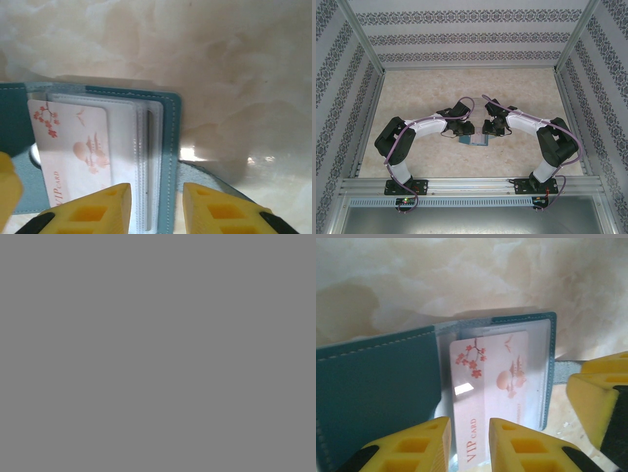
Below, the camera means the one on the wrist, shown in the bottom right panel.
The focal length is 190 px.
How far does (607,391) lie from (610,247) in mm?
140

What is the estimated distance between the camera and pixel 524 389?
0.133m

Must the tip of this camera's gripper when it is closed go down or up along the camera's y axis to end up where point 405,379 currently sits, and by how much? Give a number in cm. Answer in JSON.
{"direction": "up", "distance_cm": 2.4}

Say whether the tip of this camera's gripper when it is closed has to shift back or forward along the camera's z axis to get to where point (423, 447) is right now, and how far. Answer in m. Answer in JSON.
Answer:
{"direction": "back", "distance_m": 0.022}

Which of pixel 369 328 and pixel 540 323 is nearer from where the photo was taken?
pixel 369 328

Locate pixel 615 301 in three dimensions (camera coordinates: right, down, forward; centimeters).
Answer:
(14.1, -5.4, 18.3)

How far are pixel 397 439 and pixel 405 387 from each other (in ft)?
0.075

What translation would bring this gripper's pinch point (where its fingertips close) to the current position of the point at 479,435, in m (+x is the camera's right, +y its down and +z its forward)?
(0.006, 0.016, 0.029)

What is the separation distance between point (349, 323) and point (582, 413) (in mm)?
130

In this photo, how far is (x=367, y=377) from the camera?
0.242 feet

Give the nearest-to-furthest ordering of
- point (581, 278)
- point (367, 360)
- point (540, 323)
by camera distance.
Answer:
point (367, 360)
point (540, 323)
point (581, 278)

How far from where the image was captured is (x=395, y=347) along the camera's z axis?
79 mm

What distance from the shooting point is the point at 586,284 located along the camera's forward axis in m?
0.157

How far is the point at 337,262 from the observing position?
80mm

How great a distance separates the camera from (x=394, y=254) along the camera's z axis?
0.089 metres

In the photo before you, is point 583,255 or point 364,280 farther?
point 583,255

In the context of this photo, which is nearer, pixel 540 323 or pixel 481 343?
pixel 481 343

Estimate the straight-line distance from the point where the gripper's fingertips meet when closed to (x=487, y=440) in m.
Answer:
0.041

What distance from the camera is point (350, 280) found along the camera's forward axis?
0.083 meters

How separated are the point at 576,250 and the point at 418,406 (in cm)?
15.6

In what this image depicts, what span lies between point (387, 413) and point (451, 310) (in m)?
0.062

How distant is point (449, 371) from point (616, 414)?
3.26 inches

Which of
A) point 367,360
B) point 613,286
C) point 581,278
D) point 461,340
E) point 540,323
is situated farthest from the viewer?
point 613,286

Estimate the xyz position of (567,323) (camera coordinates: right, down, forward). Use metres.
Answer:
(0.082, -0.027, 0.158)

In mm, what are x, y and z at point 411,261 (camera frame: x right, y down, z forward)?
(-28, -46, 93)

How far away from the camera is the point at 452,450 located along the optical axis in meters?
0.116

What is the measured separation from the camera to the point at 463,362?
104mm
